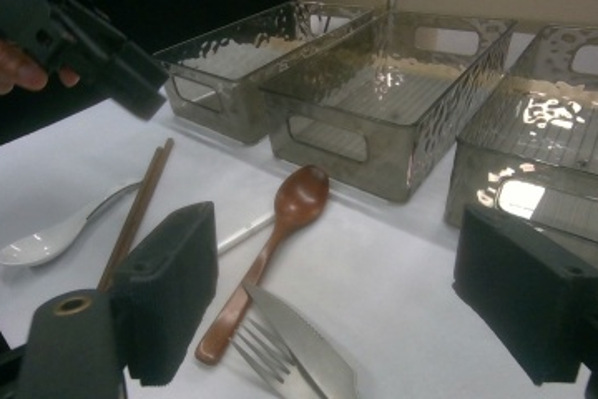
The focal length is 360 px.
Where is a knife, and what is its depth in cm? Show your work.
Pixel: (331, 374)
Opposite edges: (289, 350), (313, 329)
Apparent span = √((313 − 289)² + (350 − 329)²) = 32 px
Real span ≈ 1.8 cm
Distance from the camera = focal length × real span ÷ apparent span = 360 × 1.8 ÷ 32 = 20.2 cm
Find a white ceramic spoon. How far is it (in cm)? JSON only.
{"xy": [35, 248], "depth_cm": 31.2}
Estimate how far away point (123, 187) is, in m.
0.358
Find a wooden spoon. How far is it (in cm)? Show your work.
Pixel: (303, 193)
Opposite edges: (196, 356), (320, 170)
Apparent span = √((320 − 196)² + (356 − 170)²) = 224 px
Real span ≈ 17.1 cm
Distance from the camera = focal length × real span ÷ apparent span = 360 × 17.1 ÷ 224 = 27.5 cm
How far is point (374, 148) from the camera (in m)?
0.281
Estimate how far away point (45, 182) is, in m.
0.389
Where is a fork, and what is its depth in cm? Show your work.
Pixel: (271, 361)
Opposite edges: (262, 378), (290, 353)
Apparent span = √((290 − 262)² + (378 − 353)²) = 38 px
Real span ≈ 2.1 cm
Distance from the camera = focal length × real span ÷ apparent span = 360 × 2.1 ÷ 38 = 19.9 cm
